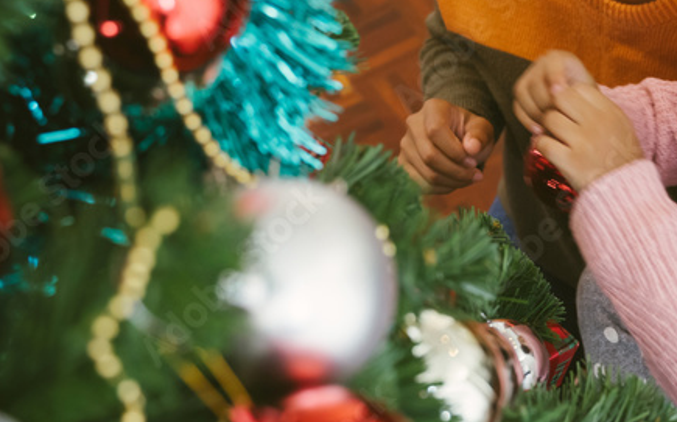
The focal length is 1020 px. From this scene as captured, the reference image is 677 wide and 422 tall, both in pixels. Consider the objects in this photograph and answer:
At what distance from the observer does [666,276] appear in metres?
0.69

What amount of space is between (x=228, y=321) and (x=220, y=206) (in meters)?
0.04

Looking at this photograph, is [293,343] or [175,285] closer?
[175,285]

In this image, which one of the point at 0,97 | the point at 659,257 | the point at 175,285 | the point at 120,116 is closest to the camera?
the point at 175,285

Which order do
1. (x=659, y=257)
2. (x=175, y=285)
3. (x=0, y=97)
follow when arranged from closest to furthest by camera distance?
(x=175, y=285) → (x=0, y=97) → (x=659, y=257)

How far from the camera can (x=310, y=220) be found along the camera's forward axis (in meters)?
0.37

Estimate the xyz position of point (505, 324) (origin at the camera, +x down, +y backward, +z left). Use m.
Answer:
(0.07, -0.66, -0.11)

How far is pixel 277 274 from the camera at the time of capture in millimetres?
362

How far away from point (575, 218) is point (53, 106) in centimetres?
43

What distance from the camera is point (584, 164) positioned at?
758 millimetres

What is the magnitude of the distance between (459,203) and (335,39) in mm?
1204

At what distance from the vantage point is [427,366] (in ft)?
1.49

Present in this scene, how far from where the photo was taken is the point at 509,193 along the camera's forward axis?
1247mm

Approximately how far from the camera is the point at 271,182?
1.27 ft

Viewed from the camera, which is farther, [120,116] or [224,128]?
[224,128]

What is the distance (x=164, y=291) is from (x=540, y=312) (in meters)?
0.48

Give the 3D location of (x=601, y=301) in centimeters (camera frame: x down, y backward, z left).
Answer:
(8, -93, -24)

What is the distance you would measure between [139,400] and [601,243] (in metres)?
0.47

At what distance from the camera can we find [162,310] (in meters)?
0.31

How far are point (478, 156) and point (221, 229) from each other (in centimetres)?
77

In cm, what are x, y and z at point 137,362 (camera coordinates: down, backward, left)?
(5, -32, 6)

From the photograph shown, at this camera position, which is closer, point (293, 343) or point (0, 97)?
point (293, 343)

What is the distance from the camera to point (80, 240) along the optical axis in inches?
13.5
